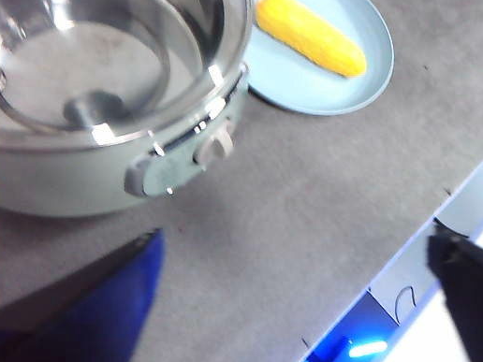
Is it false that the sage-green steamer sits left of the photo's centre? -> no
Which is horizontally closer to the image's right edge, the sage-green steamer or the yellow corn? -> the yellow corn
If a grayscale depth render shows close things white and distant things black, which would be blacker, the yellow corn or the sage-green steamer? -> the yellow corn
